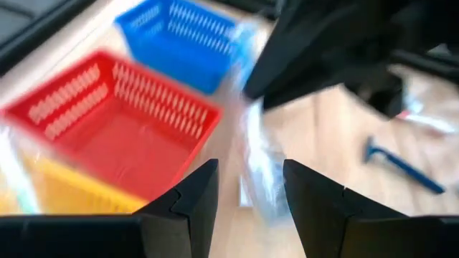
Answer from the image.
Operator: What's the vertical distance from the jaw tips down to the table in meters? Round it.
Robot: 0.14 m
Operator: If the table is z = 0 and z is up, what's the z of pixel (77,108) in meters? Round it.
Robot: 0.02 m
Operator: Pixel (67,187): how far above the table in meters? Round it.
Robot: 0.05 m
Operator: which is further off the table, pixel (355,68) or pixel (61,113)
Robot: pixel (355,68)
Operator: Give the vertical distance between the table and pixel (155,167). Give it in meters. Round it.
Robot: 0.00 m
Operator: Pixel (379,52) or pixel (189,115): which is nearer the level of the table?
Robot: pixel (189,115)
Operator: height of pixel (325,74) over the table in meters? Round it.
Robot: 0.15 m
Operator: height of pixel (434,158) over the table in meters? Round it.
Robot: 0.00 m
